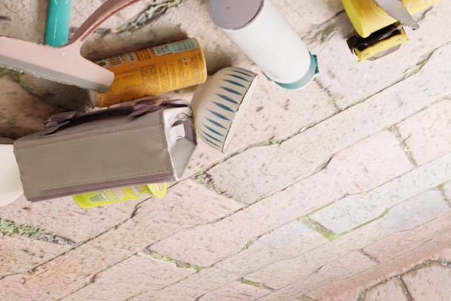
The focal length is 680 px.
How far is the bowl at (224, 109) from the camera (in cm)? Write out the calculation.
Endpoints: (237, 67), (203, 142)
True size ≈ 11.2 cm
Size in pixels = sqrt((237 - 203)^2 + (142 - 67)^2) = 82 px
Depth = focal length * true size / size in pixels = 680 * 11.2 / 82 = 92.9 cm
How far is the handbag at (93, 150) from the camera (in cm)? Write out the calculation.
Endpoints: (15, 160), (196, 136)
True size ≈ 22.9 cm
Size in pixels = sqrt((196 - 15)^2 + (160 - 136)^2) = 183 px
Depth = focal length * true size / size in pixels = 680 * 22.9 / 183 = 85.1 cm
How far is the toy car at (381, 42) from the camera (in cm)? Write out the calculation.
Endpoints: (351, 51), (406, 35)
True size ≈ 7.6 cm
Size in pixels = sqrt((406 - 351)^2 + (51 - 35)^2) = 57 px
Depth = focal length * true size / size in pixels = 680 * 7.6 / 57 = 90.7 cm
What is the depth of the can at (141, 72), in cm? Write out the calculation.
Endpoints: (89, 93), (206, 65)
True size ≈ 14.7 cm
Size in pixels = sqrt((206 - 89)^2 + (93 - 65)^2) = 120 px
Depth = focal length * true size / size in pixels = 680 * 14.7 / 120 = 83.3 cm
